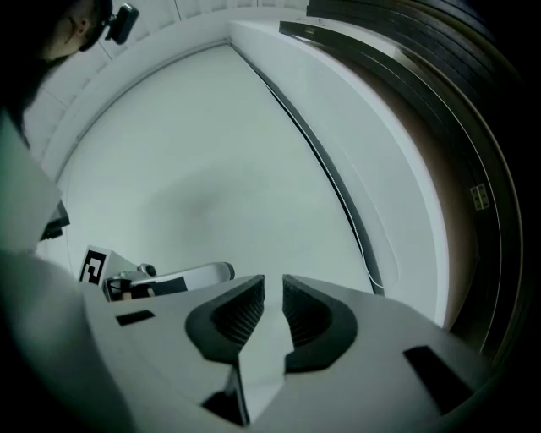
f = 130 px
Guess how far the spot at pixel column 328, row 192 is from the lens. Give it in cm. 45.8 cm
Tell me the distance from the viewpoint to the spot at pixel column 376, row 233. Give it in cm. 36.8 cm
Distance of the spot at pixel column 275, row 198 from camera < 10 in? nope
